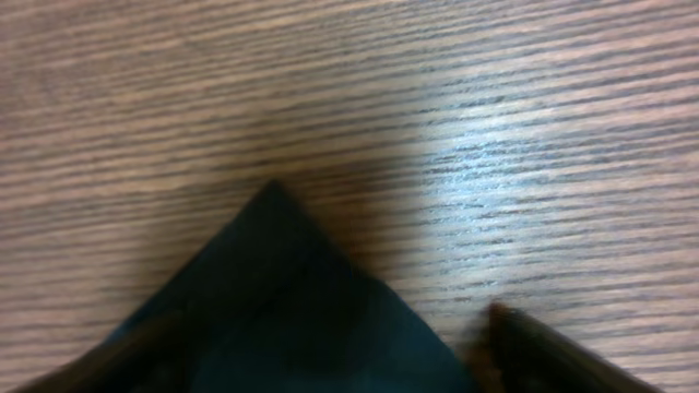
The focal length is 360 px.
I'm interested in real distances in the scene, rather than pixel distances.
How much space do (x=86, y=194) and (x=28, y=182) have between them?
20 mm

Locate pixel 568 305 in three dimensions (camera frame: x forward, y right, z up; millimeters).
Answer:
(92, 57, -28)

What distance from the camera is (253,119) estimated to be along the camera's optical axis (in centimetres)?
9.9

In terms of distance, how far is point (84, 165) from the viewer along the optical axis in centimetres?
10.5

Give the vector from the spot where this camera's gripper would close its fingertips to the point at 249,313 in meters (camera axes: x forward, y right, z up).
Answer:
(0.001, -0.026, 0.002)

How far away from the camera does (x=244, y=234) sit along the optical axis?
9.6 cm

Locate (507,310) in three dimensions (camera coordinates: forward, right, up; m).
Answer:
(0.092, 0.041, -0.029)

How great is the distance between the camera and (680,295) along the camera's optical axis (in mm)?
90

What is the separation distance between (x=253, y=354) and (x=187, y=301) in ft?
0.078

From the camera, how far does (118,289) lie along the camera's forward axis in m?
0.105

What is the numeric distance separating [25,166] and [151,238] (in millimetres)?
46

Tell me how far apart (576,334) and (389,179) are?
6.4 cm

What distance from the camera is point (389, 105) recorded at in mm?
95

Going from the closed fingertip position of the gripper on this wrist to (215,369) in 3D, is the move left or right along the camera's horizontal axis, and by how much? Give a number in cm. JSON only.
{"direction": "left", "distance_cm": 3.6}

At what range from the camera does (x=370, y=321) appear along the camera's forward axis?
0.093 meters

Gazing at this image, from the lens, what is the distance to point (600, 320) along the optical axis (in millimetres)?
92

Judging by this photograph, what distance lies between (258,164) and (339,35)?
0.042m

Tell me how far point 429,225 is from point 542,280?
0.033m

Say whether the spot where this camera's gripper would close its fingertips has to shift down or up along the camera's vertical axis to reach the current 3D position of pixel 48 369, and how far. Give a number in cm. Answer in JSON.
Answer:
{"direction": "down", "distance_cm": 1.9}

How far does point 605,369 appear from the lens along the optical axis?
0.062 m

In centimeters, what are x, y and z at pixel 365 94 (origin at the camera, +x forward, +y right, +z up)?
(9.6, 0.4, 2.8)

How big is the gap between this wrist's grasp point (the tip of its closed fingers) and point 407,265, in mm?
22
